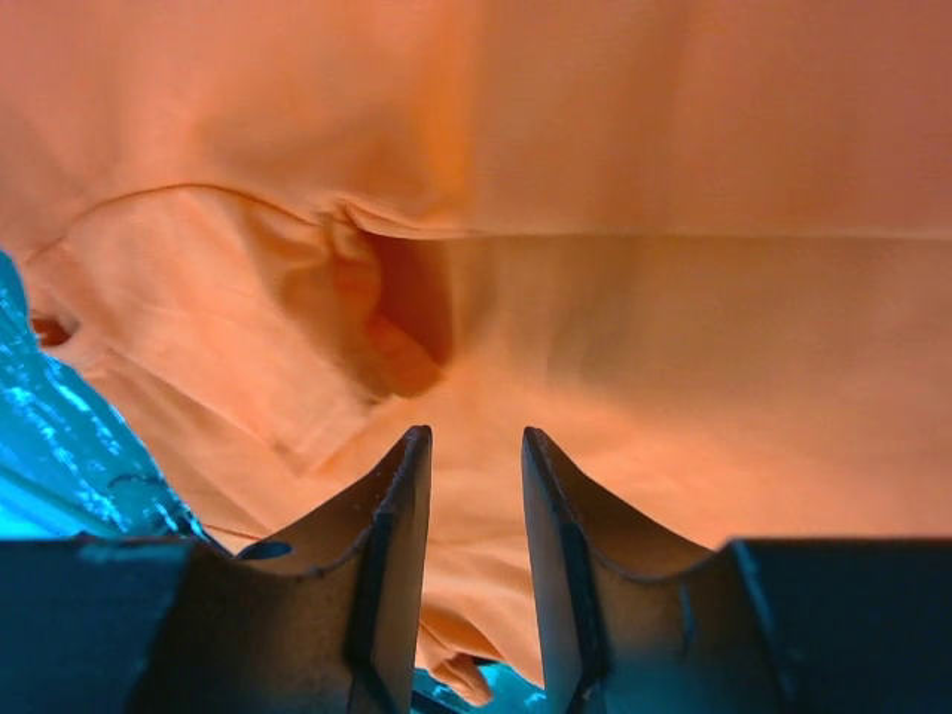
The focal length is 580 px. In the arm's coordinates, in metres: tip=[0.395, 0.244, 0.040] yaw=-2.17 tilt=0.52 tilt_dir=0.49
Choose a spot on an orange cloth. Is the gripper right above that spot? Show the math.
Orange cloth: pixel (702, 189)
Where the gripper would land: (521, 376)
Offset right in the image ≈ 0.039 m
Offset up in the image ≈ 0.063 m
Image right, in the arm's axes = (cos(yaw), sin(yaw)) = (cos(-2.17), sin(-2.17)) = (-0.564, -0.826)
Image up, in the arm's axes = (-sin(yaw), cos(yaw)) = (0.826, -0.564)
Move = offset right × image right + offset up × image up = 0.039 × (-0.564, -0.826) + 0.063 × (0.826, -0.564) = (0.030, -0.068) m
Goal = tip + move = (0.395, 0.244) + (0.030, -0.068) = (0.425, 0.176) m
Distance to move = √(0.030² + (-0.068)²) = 0.074 m
Lined up (within 0.02 m)? 0.074 ≥ 0.02, so no
